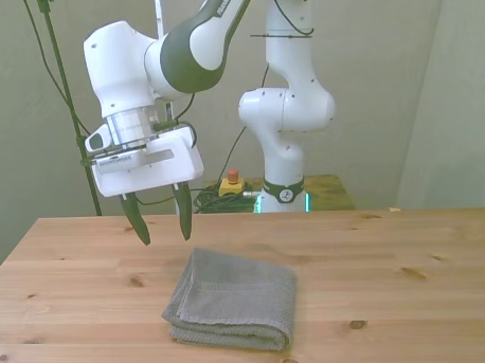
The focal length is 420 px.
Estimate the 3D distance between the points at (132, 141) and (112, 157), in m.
0.06
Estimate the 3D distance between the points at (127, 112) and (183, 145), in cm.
9.8
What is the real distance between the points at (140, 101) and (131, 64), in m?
0.05
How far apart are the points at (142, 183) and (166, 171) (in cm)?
5.4
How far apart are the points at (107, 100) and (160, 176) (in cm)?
13.9
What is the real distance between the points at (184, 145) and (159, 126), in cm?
5.6
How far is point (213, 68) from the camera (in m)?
0.62
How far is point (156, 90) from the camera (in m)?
0.68
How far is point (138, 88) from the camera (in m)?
0.64
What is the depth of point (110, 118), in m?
0.64
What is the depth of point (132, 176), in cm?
69.7
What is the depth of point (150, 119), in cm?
65.6
